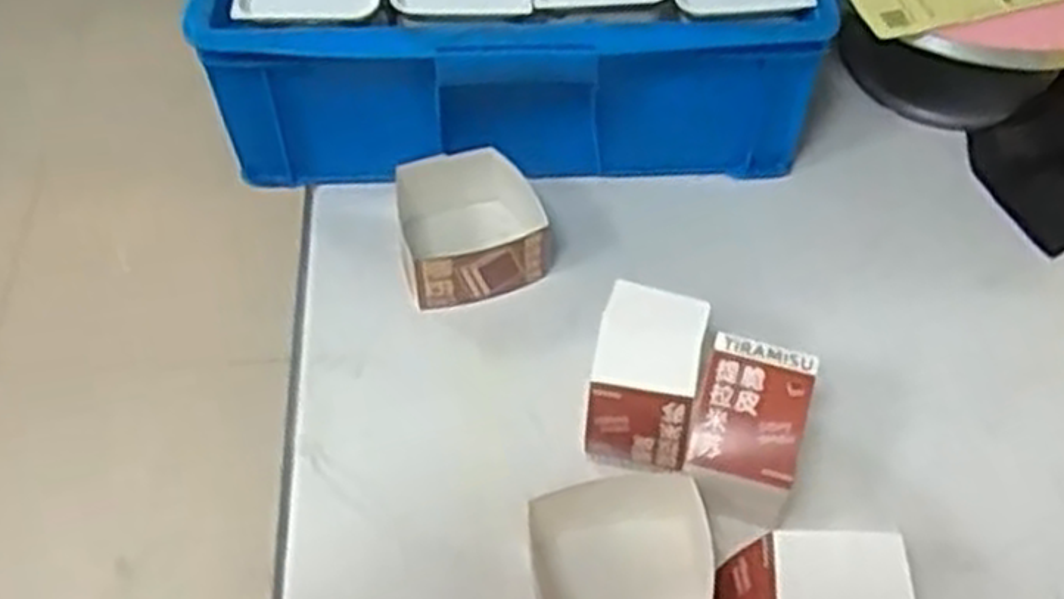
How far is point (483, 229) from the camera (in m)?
0.780
